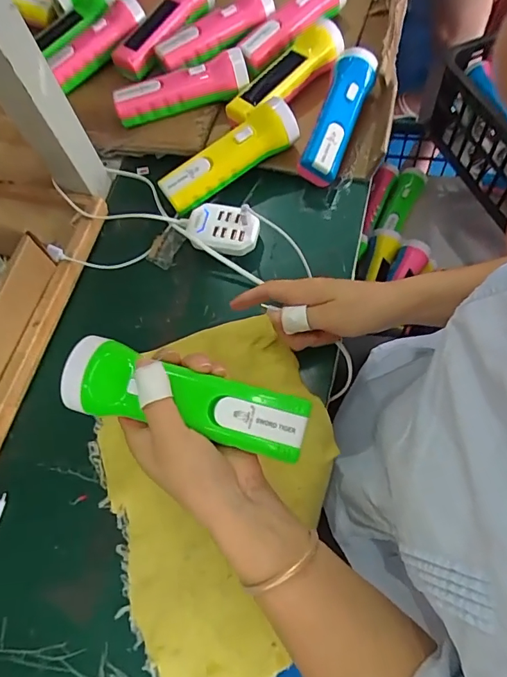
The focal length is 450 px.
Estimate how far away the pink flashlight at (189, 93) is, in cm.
55.4
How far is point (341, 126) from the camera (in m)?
0.50
